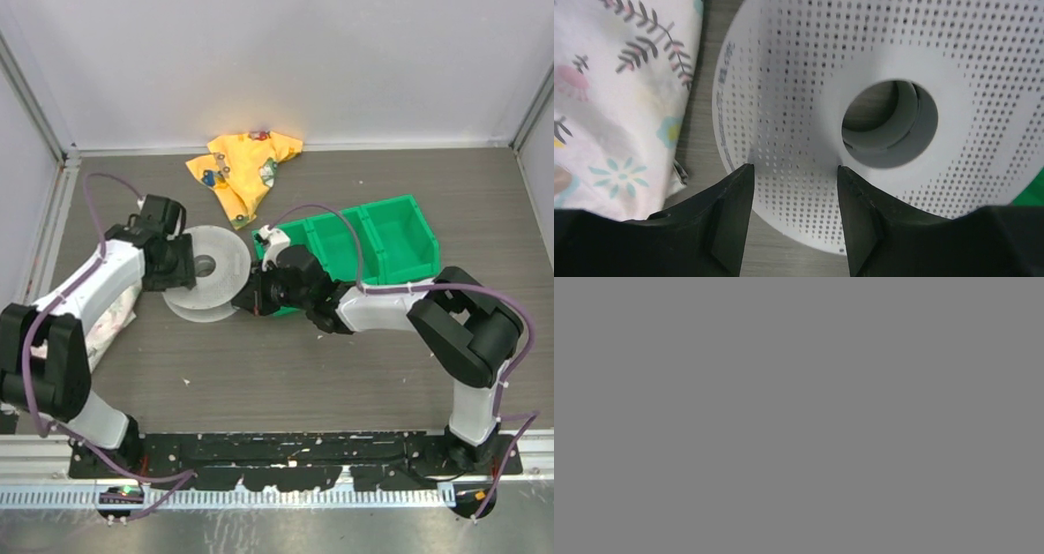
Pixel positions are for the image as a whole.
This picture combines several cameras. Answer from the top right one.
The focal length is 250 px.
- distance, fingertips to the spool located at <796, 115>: 3.4 cm
